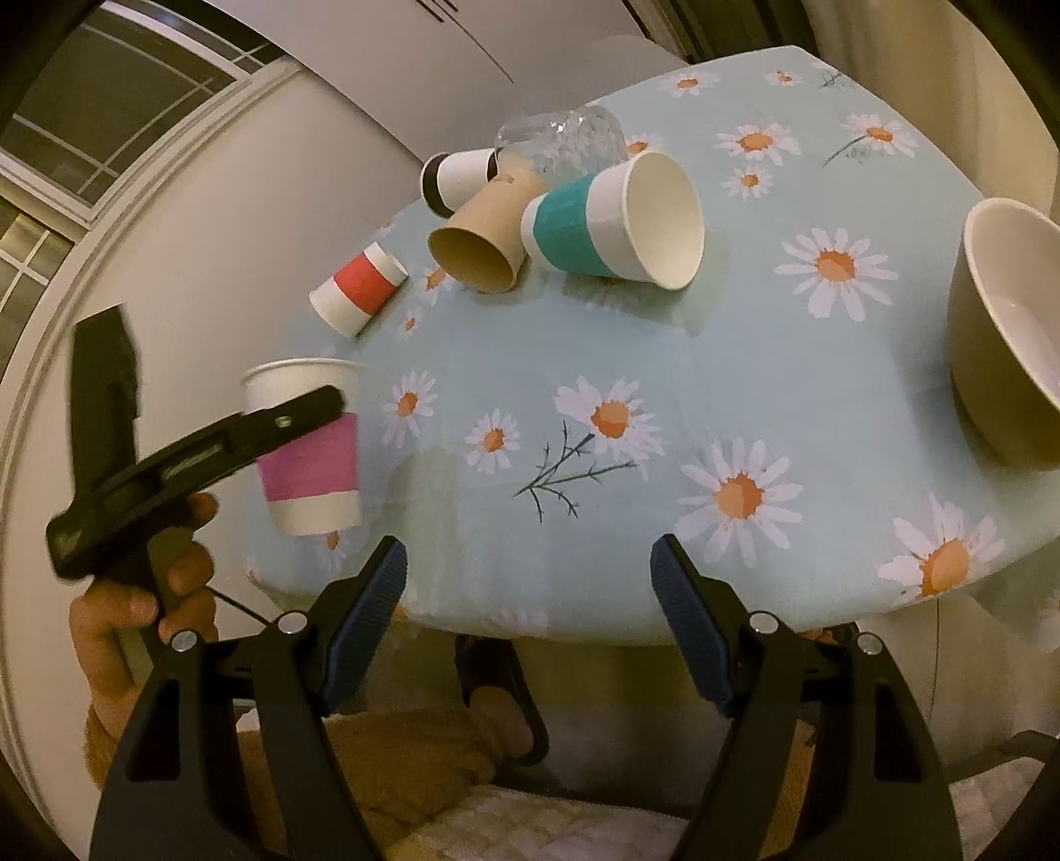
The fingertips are 6.2cm off the tabletop.
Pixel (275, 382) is 11.9cm above the tabletop.
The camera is 17.3cm above the tabletop.
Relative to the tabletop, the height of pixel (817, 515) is 0.0cm.
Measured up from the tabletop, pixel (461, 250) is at 3.2cm.
